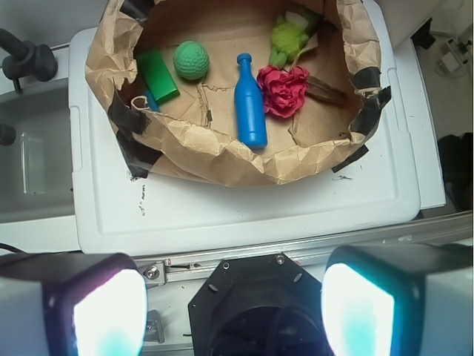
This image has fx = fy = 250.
Input: If you stretched a string from the bumpy green ball at pixel x=191, y=60 straight to the flat green block at pixel x=157, y=74, how long would it be? Round it.
Output: It's about 5 cm.
Input: How far apart, point to point, are the crumpled deep red paper wad at pixel x=283, y=89 and the white table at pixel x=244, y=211? Round it.
Output: Approximately 14 cm.
Input: Could you tell me whether the flat green block would fit into a gap 6 cm wide? (yes/no)
Output: Yes
Input: Quick one: depth of the fuzzy green stuffed toy? Round it.
Output: The camera is 27 cm from the fuzzy green stuffed toy.
Input: At what distance from the camera does the white table appear? Round it.
Output: That's 28 cm.
